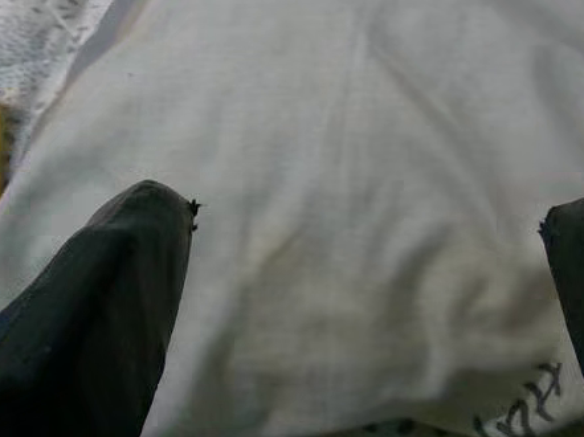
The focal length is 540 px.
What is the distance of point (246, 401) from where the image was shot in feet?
0.608

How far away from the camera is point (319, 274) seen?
164mm

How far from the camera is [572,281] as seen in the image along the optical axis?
0.091 meters

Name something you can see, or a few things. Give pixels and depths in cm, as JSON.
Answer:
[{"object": "pillow", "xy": [405, 141], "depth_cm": 15.9}]

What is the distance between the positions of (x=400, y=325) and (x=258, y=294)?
0.145ft

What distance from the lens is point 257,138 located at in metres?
0.171

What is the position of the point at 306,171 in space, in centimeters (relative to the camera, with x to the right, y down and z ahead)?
(0.5, -1.4, 16.5)

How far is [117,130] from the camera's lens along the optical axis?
188 mm

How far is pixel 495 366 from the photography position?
0.537 ft

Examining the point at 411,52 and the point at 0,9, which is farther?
the point at 0,9

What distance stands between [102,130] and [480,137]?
0.125m

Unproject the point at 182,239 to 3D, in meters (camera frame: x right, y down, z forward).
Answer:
(-0.020, 0.004, 0.100)

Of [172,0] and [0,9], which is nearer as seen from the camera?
[172,0]

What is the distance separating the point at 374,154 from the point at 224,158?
48 millimetres

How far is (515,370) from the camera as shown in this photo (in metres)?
0.163

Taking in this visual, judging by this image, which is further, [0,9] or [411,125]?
[0,9]

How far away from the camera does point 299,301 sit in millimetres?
167

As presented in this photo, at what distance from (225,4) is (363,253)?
0.350ft
